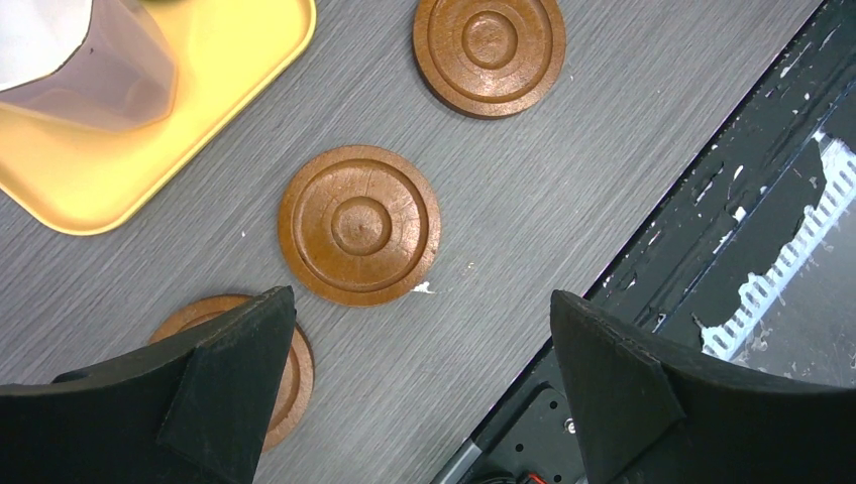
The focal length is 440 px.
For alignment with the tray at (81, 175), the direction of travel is left.
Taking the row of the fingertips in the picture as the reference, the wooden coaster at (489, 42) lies above it.
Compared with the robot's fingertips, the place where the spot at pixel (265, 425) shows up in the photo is lower.
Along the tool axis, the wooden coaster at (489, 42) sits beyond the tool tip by 225 millimeters.
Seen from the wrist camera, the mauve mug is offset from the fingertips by 142 millimeters left.
